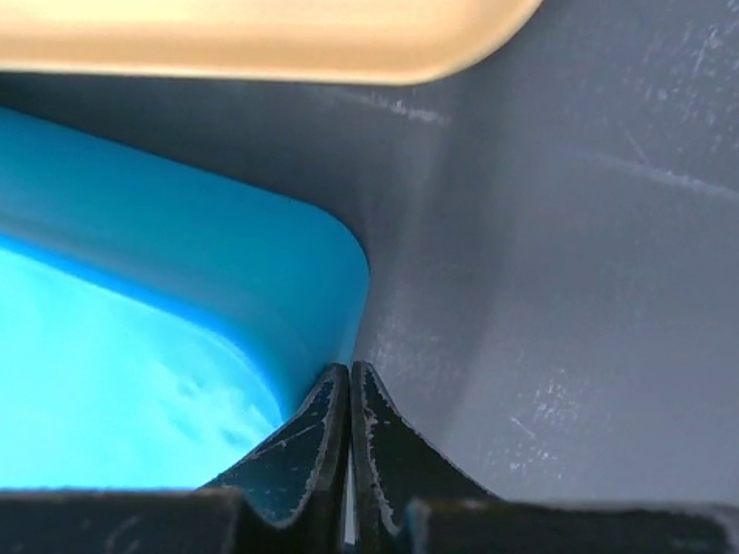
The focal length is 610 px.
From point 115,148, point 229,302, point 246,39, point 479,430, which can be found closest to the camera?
point 229,302

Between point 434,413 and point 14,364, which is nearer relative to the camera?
point 14,364

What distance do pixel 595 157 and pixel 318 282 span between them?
0.234 ft

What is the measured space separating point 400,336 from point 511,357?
0.034m

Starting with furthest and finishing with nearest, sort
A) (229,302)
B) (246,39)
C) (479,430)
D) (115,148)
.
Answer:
(479,430) → (115,148) → (246,39) → (229,302)

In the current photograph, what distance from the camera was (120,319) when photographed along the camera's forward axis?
0.377 ft

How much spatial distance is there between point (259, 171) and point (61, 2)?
0.064 metres

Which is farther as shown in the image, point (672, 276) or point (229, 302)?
point (672, 276)

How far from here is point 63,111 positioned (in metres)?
0.174

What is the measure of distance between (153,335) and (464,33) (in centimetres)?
8.9

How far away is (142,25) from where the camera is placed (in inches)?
5.97

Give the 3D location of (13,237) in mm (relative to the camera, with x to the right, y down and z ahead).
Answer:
(-68, -8, 115)

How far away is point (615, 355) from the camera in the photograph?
0.171 meters

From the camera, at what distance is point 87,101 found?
0.557ft

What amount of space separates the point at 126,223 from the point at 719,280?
0.142 meters

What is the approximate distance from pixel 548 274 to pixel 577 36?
0.197ft

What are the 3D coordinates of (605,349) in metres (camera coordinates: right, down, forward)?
(0.067, 0.020, 0.171)

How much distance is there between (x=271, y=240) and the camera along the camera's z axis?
5.60 inches

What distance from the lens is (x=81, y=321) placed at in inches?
4.64

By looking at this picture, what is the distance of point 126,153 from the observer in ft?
0.548

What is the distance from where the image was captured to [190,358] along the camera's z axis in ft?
0.379

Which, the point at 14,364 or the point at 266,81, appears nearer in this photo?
the point at 14,364

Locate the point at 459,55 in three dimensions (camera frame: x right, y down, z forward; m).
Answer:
(0.019, -0.046, 0.127)
